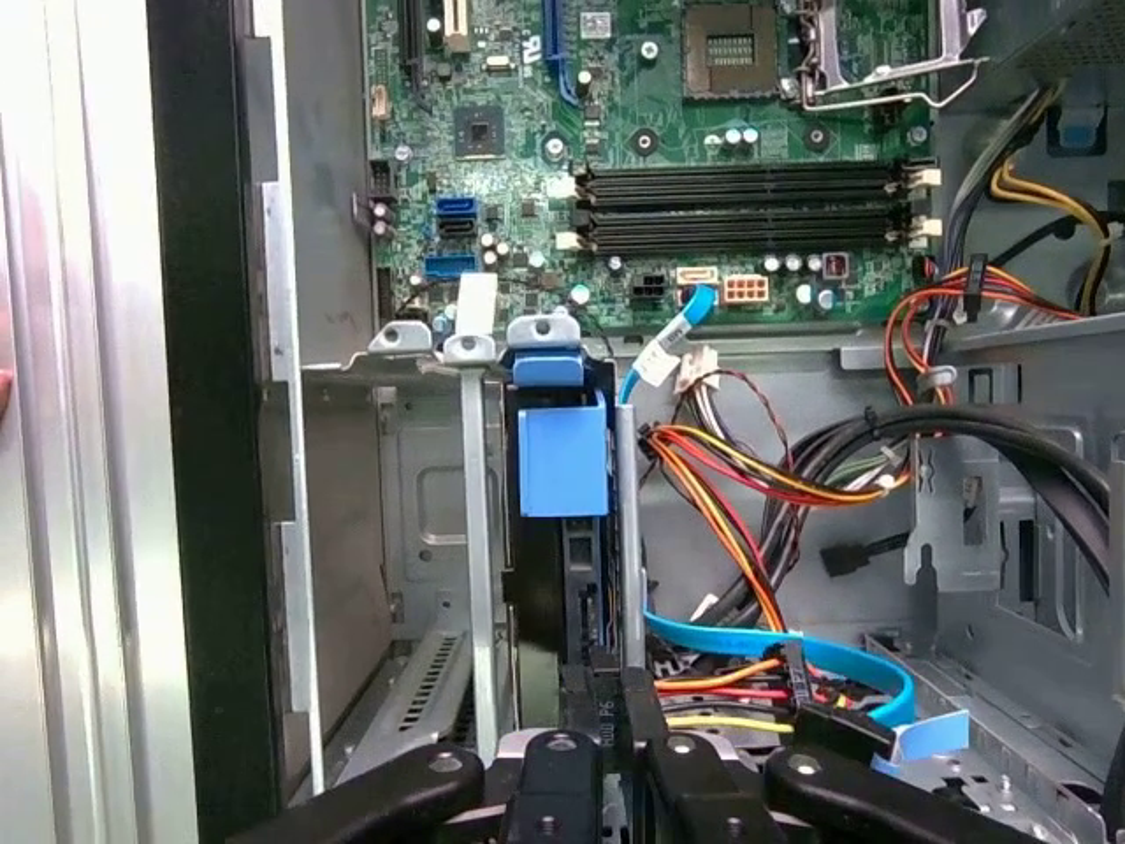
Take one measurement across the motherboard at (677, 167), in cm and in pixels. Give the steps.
True size ≈ 23.2 cm
Endpoints: (371, 167), (918, 167)
Apparent size = 918 - 371 = 547 px
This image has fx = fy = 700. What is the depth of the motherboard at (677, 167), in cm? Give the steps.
Distance = focal length · true size / apparent size = 700 · 23.2 / 547 = 29.7 cm
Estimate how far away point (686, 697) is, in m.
0.170
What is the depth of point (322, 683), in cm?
21.9
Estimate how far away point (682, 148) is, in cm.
30.3
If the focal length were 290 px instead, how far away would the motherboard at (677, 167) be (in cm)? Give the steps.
Distance = focal length · true size / apparent size = 290 · 23.2 / 547 = 12.3 cm
